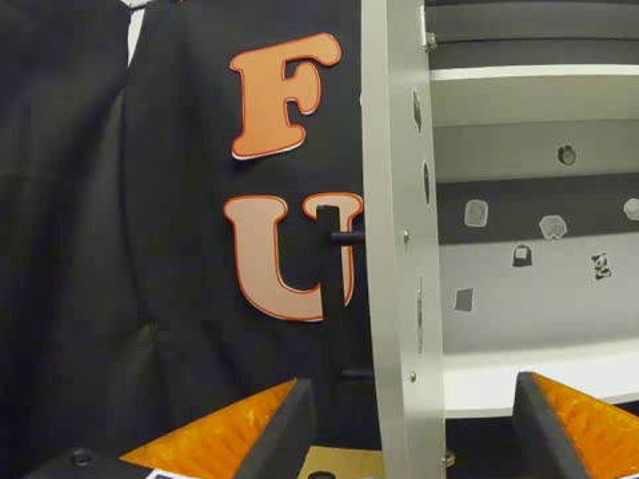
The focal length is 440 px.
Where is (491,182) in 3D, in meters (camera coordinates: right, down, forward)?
(0.307, -0.114, 0.712)

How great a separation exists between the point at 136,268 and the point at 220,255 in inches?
9.61

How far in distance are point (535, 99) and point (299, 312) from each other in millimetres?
700

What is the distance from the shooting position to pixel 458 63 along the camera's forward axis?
2.252 feet

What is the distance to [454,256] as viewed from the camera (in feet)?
2.451

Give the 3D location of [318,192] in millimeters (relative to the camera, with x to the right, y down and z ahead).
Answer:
(-4, -114, 927)

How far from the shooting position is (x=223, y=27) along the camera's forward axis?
1027 millimetres

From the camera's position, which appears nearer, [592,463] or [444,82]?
[592,463]

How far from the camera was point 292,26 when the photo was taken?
97.8 cm

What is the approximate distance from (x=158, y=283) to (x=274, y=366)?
365mm

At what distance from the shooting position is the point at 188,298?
103.9 cm

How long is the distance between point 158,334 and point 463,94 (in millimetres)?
943

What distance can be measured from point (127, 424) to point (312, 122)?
3.132ft

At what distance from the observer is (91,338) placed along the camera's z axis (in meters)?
0.888

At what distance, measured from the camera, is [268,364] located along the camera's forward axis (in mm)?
1001

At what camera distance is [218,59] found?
1020 mm

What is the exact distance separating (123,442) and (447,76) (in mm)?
1115

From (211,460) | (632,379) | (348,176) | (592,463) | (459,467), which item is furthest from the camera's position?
(348,176)

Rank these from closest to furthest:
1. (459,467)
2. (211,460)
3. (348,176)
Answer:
(211,460), (459,467), (348,176)

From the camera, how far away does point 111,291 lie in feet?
3.165

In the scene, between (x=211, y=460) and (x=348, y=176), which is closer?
(x=211, y=460)

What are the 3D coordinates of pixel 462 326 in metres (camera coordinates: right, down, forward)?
(0.259, 0.191, 0.754)

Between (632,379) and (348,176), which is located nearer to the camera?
(632,379)
